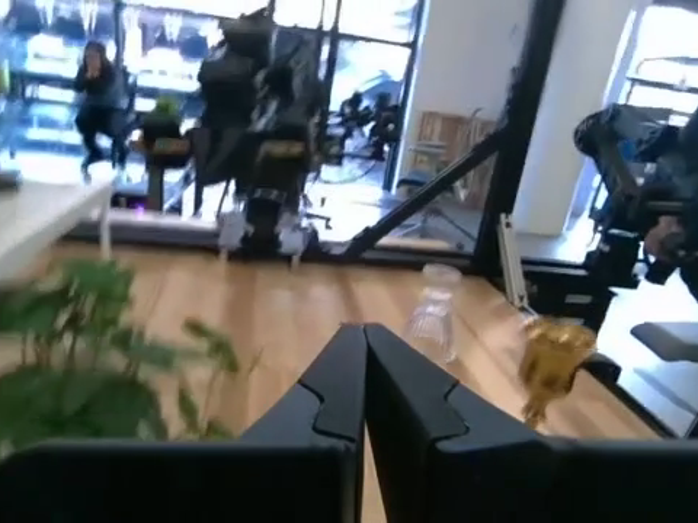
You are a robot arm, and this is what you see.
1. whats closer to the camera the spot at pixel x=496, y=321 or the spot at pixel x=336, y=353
The spot at pixel x=336, y=353
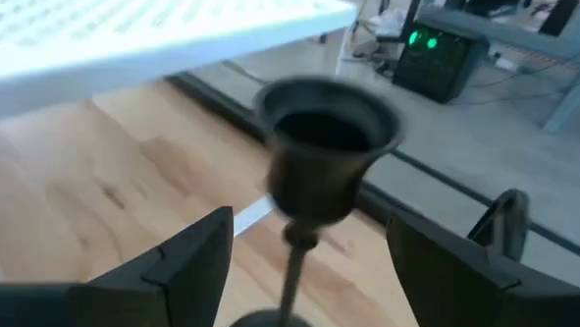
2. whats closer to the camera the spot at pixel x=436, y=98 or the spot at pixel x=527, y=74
The spot at pixel x=436, y=98
